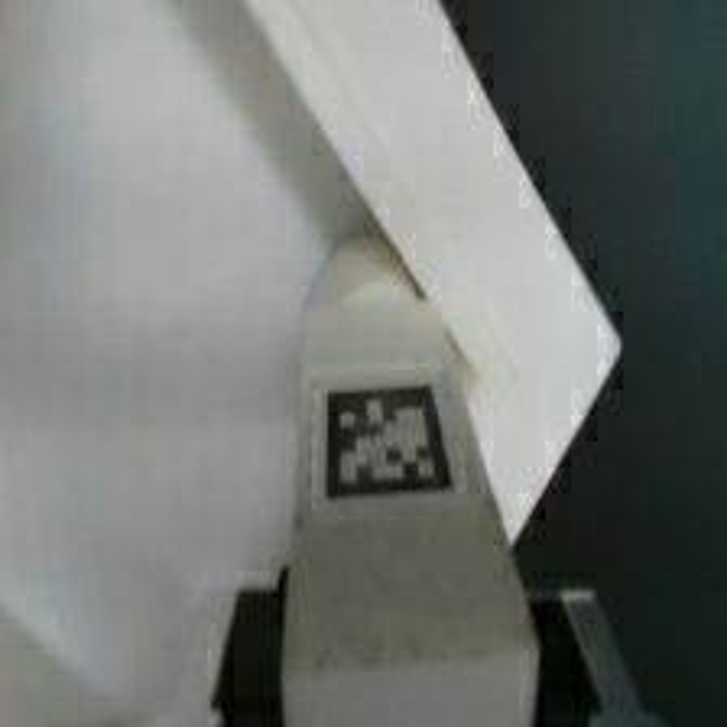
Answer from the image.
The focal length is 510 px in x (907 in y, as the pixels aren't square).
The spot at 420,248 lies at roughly 119 mm from the camera.
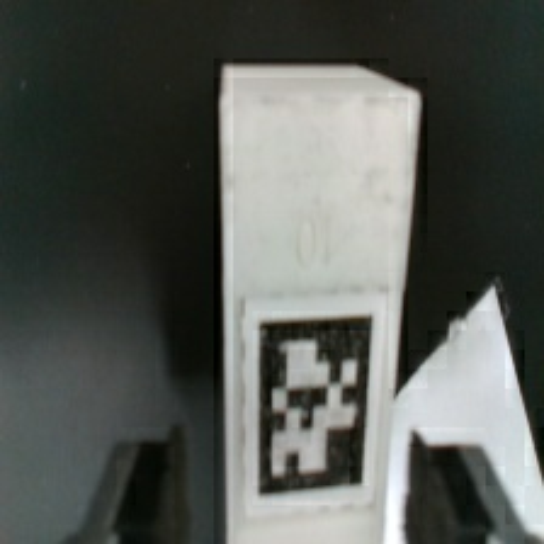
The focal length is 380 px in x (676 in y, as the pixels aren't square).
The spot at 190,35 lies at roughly 80 mm from the camera.
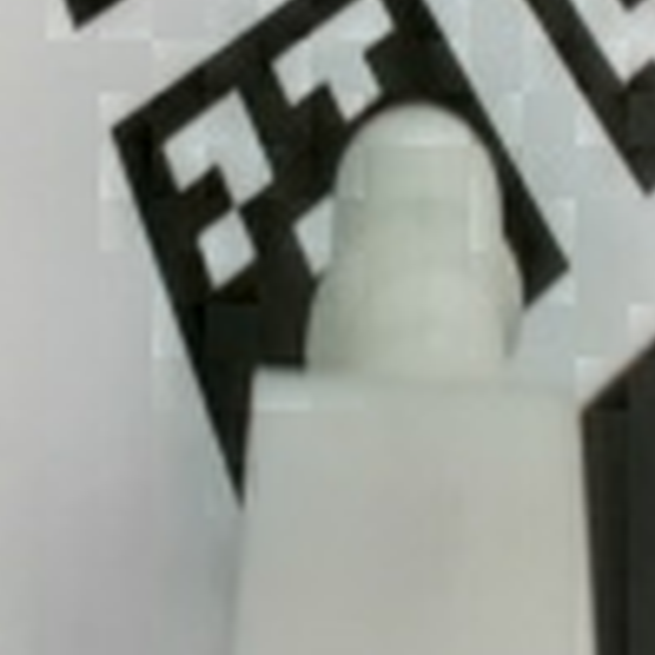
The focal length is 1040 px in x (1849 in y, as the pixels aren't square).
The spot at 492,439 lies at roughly 92 mm from the camera.
